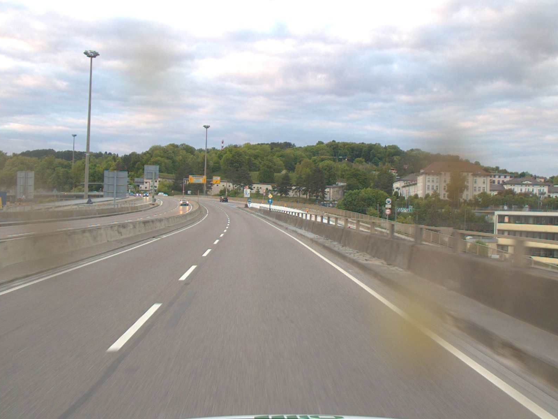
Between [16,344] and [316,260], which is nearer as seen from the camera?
[16,344]

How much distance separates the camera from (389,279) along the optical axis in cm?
1137

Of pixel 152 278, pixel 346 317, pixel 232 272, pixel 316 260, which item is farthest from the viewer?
pixel 316 260

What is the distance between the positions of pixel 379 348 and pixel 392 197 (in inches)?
2166

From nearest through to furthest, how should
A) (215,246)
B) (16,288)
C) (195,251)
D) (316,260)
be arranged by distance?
(16,288) < (316,260) < (195,251) < (215,246)

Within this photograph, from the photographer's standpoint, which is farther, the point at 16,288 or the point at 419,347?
the point at 16,288

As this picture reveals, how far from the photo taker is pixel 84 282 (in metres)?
11.2

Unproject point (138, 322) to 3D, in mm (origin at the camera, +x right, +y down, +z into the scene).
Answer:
(-1865, 1426, 7474)

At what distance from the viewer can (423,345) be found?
6510 mm

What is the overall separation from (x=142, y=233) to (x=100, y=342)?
2232 cm

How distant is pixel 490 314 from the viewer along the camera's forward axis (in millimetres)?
7430

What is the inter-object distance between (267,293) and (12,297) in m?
4.33

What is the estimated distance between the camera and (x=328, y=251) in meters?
20.3

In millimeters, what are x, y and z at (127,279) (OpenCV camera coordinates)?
(-3209, 1404, 11882)

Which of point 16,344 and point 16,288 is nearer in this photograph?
point 16,344

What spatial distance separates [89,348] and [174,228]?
3172 centimetres

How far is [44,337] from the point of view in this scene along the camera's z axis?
6.51 meters

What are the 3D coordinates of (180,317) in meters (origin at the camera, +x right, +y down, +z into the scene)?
(-1.38, 1.44, 7.86)

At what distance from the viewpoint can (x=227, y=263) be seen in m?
15.5

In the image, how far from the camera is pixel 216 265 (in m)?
15.1

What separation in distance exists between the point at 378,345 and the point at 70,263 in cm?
1049

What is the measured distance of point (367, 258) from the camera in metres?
14.8

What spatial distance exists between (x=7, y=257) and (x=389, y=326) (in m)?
9.12
